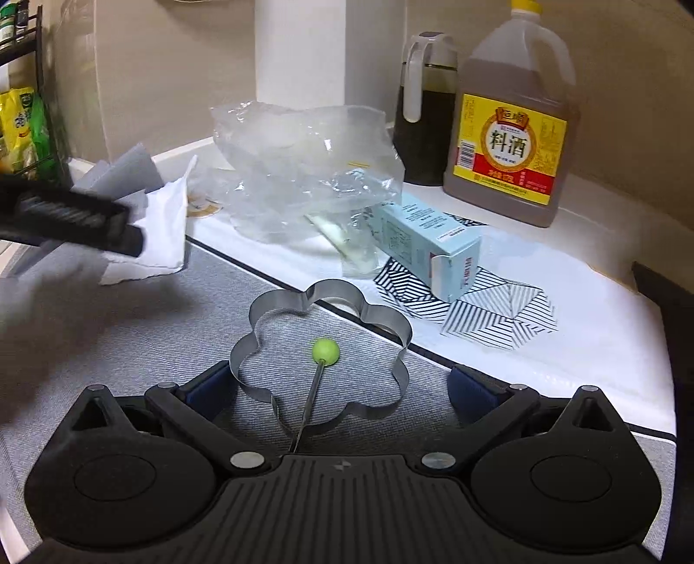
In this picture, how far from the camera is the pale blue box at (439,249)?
17.9 cm
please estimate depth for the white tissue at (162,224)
27.2 cm
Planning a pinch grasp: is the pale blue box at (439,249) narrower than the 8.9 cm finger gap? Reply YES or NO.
YES
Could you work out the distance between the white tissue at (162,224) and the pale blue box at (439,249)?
24.7 cm
